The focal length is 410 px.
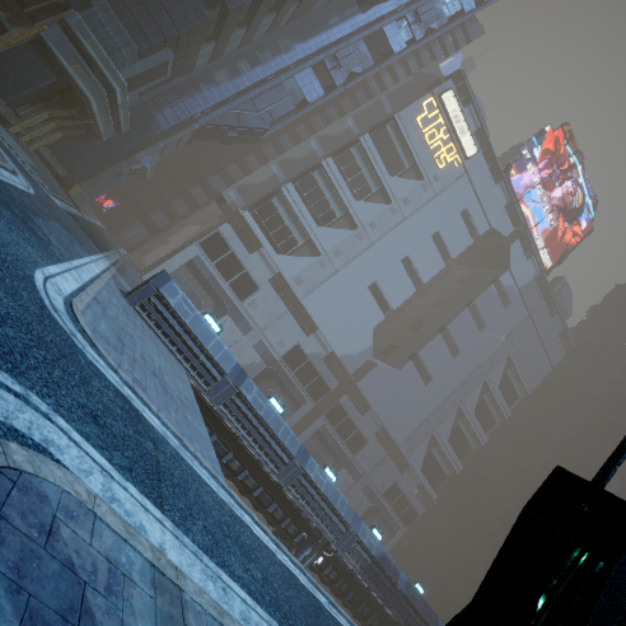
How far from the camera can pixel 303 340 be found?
4936 centimetres

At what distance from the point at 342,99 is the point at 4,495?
6804 centimetres

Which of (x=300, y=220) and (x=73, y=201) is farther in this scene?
(x=300, y=220)

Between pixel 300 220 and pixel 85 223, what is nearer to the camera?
pixel 85 223

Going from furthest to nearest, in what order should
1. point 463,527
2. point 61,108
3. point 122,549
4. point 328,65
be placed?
1. point 463,527
2. point 328,65
3. point 61,108
4. point 122,549

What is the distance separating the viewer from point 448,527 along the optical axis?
65103 mm

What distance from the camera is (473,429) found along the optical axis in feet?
205

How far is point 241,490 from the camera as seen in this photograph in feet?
74.1

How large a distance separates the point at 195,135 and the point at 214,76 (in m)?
7.56

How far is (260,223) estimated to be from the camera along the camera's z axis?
45.9 meters

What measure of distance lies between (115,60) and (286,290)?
3026cm

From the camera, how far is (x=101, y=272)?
17.1 meters

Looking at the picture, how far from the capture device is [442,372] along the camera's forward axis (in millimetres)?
58337

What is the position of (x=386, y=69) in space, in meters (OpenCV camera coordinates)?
(12.02, -39.78, 63.26)

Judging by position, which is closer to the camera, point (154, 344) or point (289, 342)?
point (154, 344)

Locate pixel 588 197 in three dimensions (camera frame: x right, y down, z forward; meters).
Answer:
(47.39, -19.81, 65.13)

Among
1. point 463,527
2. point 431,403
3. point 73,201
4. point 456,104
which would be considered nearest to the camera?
point 73,201

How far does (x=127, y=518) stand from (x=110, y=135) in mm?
33937

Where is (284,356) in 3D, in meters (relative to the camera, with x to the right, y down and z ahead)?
(-3.18, 5.05, 49.00)

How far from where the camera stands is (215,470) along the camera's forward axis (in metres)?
10.1

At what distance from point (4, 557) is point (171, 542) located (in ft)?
8.52

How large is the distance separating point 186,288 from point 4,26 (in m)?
25.3

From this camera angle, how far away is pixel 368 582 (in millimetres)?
26244
